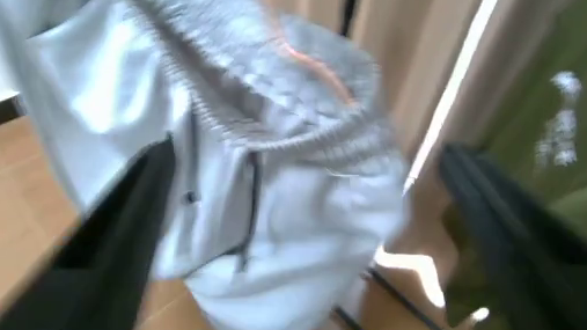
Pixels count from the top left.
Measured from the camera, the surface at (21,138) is 1.59 m away.
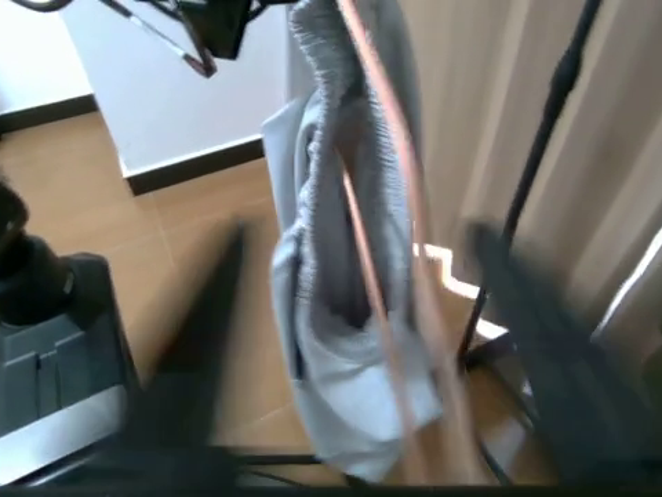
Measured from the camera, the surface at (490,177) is 0.99 m away.
